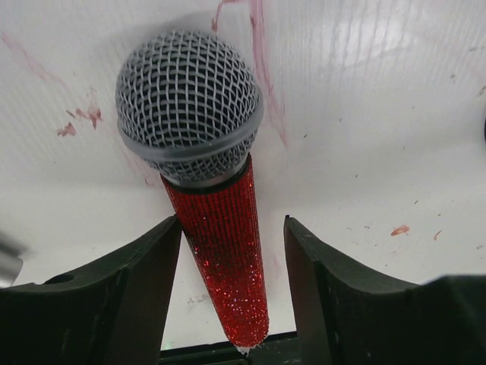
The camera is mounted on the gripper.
Q1. How broad is the silver-grey microphone seen at column 190, row 100 (mm)?
A1. Around 54 mm

Q2. What's the range from the camera to the silver-grey microphone seen at column 190, row 100 (mm)?
A2. Around 96 mm

